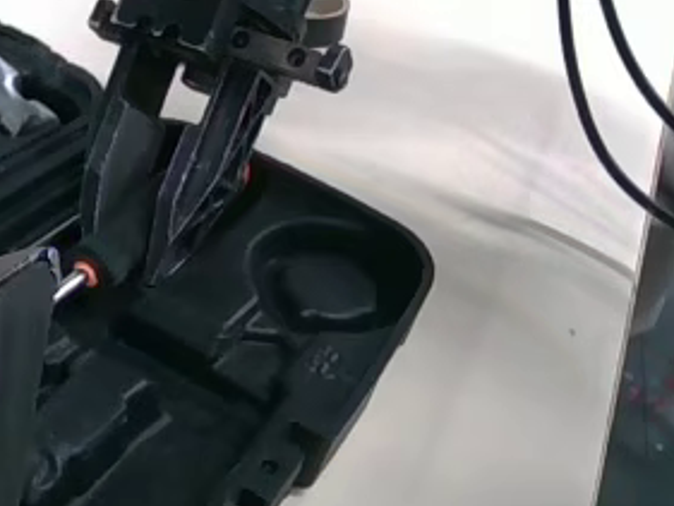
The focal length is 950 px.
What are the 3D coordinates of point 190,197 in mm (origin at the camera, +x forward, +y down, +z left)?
(288, -17, 44)

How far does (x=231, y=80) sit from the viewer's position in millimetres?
280

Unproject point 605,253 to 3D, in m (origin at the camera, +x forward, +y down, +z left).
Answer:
(0.397, 0.000, -0.111)

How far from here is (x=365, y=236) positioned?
1.093 ft

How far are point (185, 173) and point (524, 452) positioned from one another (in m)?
0.137

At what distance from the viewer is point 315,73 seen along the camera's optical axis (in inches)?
11.35

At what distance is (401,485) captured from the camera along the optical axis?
28.3 centimetres

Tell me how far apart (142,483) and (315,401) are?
0.052 metres

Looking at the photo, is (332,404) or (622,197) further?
(622,197)

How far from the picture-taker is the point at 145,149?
11.39 inches

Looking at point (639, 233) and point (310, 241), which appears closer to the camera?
point (310, 241)

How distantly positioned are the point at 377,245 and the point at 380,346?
4.9cm

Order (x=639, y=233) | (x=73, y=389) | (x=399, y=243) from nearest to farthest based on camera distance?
1. (x=73, y=389)
2. (x=399, y=243)
3. (x=639, y=233)

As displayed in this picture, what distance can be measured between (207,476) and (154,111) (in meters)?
0.109

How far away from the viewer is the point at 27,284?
9.3 cm

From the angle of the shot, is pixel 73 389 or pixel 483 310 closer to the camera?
pixel 73 389

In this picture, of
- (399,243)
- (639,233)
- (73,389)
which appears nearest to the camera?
(73,389)

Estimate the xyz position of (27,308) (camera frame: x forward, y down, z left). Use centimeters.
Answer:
(9.3, 0.5, 3.1)

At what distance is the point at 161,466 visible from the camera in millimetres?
259

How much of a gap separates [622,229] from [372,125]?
11.9 cm

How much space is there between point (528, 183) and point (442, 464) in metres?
0.173

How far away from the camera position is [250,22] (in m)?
0.270

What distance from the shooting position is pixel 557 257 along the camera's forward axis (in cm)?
38.7
